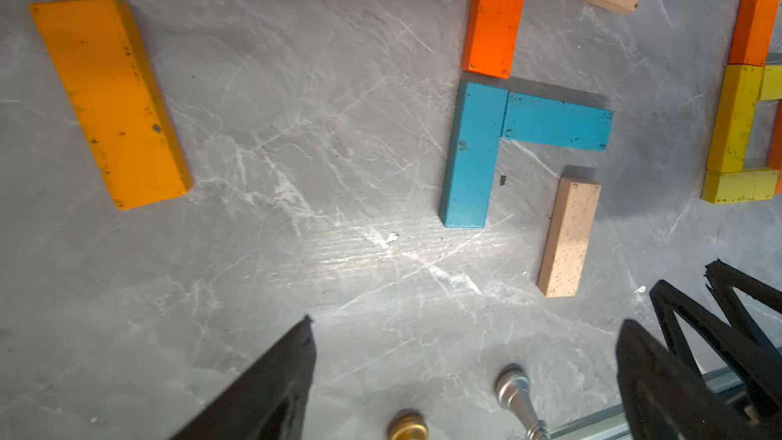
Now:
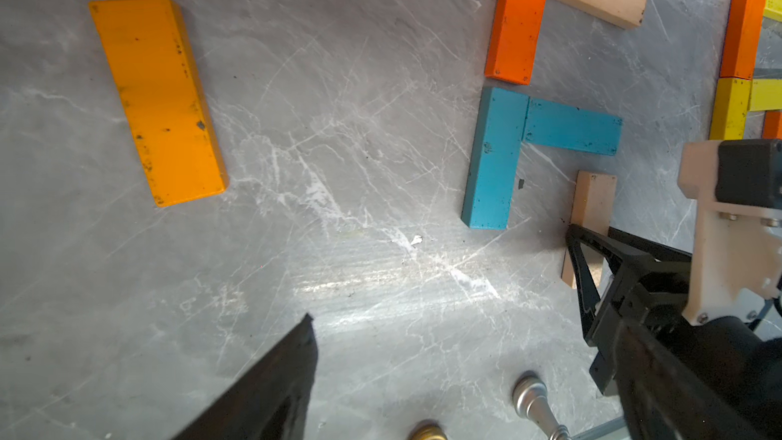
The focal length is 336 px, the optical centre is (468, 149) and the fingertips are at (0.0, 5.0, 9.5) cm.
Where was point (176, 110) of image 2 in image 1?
[129, 113]
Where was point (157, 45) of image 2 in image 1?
[104, 47]
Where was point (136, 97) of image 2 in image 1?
[87, 101]
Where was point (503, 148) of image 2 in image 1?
[480, 145]
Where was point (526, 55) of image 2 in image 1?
[505, 46]
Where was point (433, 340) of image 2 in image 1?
[411, 335]
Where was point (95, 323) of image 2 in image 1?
[71, 318]
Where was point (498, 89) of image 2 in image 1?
[474, 83]
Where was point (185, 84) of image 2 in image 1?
[136, 86]
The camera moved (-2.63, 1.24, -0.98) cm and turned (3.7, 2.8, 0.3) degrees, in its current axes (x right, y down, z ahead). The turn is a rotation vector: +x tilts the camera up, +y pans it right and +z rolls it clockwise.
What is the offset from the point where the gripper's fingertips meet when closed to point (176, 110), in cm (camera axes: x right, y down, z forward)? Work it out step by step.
Match in image 1: (129, 113)
Lens distortion: small
Without the rotation = (129, 113) rotated by (-3.7, -2.8, -0.3) degrees = (96, 135)
Parallax in x = 96 - 176 = -80 px
Pixels from centre = 96 - 468 = -372 px
Depth = (focal length * move right - pixels from centre * move ahead) / parallax = (336 * (-2.63) - (-372) * (-0.98)) / (-80) = (-883.68 - 364.56) / (-80) = -1248.24 / (-80) = 15.6 cm
Right of the camera = (x - centre x) * depth / focal length = (176 - 468) * 15.6 / 336 = -13.6 cm
Down from the camera = (y - centre y) * depth / focal length = (110 - 149) * 15.6 / 336 = -1.8 cm
Offset = (right, down, depth) - fingertips = (-13.6, -1.8, 15.6) - (0.0, 5.0, 9.5) = (-13.6, -6.8, 6.1) cm
Between the fingers? no
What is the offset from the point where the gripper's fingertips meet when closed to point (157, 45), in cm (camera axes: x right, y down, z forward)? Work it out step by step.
Match in image 1: (104, 47)
Lens distortion: small
Without the rotation = (104, 47) rotated by (-3.7, -2.8, -0.3) degrees = (73, 67)
Parallax in x = 73 - 157 = -84 px
Pixels from centre = 73 - 468 = -395 px
Depth = (focal length * move right - pixels from centre * move ahead) / parallax = (336 * (-2.63) - (-395) * (-0.98)) / (-84) = (-883.68 - 387.1) / (-84) = -1270.78 / (-84) = 15.1 cm
Right of the camera: about -14.0 cm
Down from the camera: about -4.4 cm
Offset = (right, down, depth) - fingertips = (-14.0, -4.4, 15.1) - (0.0, 5.0, 9.5) = (-14.0, -9.4, 5.6) cm
Between the fingers? no
